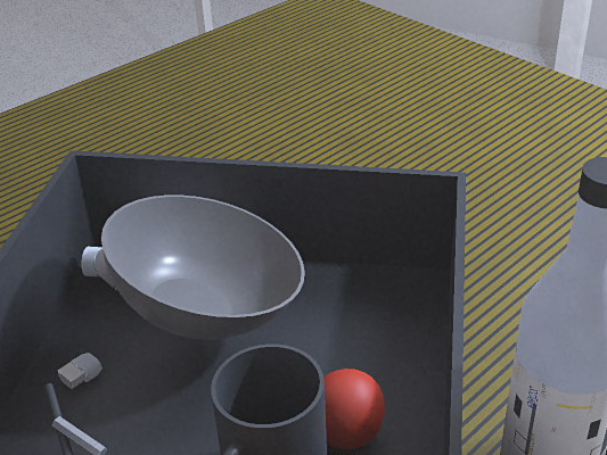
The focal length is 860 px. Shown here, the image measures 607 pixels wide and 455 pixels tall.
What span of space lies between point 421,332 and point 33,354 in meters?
0.366

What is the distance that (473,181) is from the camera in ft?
3.378

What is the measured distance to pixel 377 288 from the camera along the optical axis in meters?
0.876

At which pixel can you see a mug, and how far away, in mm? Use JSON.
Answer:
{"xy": [269, 399], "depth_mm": 691}

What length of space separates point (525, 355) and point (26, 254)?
0.461 meters

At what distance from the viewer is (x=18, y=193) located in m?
1.047

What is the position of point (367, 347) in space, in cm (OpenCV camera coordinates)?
(6.0, 11.3, 80.9)

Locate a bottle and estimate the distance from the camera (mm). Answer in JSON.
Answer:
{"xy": [572, 347], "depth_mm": 539}

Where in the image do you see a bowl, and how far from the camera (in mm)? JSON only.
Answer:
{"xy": [201, 265], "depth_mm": 835}

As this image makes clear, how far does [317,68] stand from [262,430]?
30.99 inches

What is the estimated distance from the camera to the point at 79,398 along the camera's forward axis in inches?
30.54

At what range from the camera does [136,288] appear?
2.271 ft

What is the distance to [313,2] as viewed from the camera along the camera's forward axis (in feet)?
4.877

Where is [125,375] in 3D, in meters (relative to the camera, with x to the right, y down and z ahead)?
(-0.161, 0.135, 0.795)

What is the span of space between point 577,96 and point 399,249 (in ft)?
1.519

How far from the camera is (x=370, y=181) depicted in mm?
844

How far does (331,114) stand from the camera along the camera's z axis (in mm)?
1173
